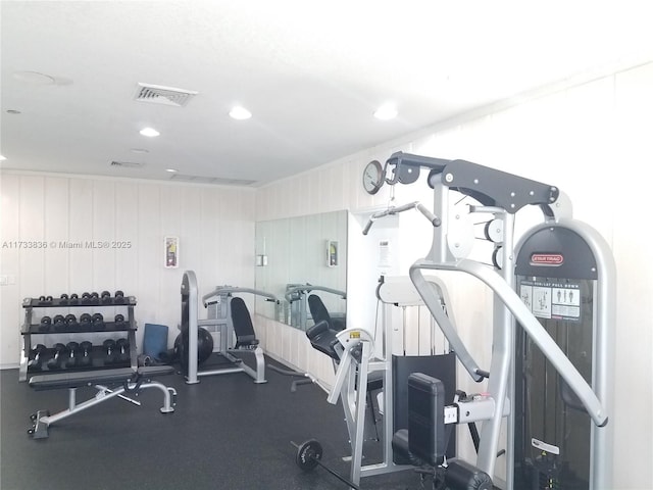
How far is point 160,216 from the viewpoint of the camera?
6.18 meters

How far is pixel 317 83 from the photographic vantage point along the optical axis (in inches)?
101

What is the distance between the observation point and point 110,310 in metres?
5.86

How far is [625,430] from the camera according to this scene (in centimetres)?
214

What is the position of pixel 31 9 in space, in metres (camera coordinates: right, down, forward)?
(-1.13, -0.90, 1.80)

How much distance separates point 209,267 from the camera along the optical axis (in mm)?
6453

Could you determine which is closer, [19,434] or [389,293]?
[389,293]

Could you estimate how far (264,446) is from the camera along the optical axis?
3.42 meters

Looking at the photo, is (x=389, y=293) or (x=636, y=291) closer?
(x=636, y=291)

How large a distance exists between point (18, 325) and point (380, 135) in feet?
15.6

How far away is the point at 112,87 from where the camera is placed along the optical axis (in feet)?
8.80

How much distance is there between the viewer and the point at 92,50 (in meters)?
2.18

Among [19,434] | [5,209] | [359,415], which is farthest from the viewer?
[5,209]

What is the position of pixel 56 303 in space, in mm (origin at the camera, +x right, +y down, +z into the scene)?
(-2970, 646, 5160)

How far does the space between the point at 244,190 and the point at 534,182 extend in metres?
5.12

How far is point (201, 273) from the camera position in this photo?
640 centimetres

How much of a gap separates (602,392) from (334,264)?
296 cm

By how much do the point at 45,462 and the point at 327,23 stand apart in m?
3.22

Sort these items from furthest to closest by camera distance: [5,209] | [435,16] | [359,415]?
[5,209] → [359,415] → [435,16]

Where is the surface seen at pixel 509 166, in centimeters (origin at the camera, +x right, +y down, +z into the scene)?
(109, -46, 278)

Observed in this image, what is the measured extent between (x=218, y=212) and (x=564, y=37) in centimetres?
523

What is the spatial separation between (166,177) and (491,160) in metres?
4.31
